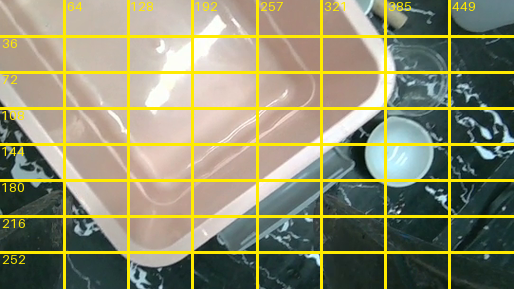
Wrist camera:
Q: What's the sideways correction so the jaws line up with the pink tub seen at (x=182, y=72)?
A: left by 1.2 centimetres
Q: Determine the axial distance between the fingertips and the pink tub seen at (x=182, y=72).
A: 22.6 centimetres
